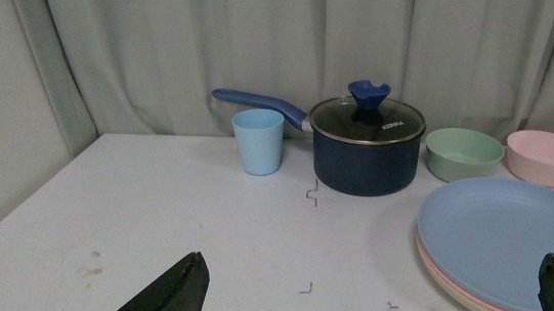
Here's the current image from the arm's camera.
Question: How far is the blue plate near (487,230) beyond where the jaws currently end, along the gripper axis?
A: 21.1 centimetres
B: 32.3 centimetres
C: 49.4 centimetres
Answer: B: 32.3 centimetres

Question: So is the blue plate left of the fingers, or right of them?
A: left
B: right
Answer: B: right

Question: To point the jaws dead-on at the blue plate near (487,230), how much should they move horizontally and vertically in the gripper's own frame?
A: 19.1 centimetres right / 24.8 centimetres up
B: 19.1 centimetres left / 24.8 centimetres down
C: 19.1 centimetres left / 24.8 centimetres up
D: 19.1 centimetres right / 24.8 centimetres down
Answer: D: 19.1 centimetres right / 24.8 centimetres down

